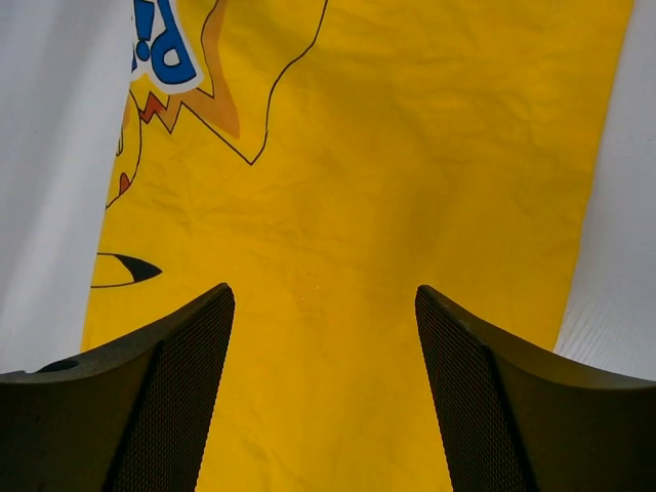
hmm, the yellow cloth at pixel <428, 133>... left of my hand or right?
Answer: Pretty sure it's right.
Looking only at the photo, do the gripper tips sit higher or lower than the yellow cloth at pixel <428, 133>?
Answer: In the photo, the gripper tips appear lower than the yellow cloth at pixel <428, 133>.
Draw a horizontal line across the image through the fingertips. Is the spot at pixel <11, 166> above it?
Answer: Yes.
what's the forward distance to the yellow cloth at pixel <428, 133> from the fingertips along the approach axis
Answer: It's 5.9 inches.
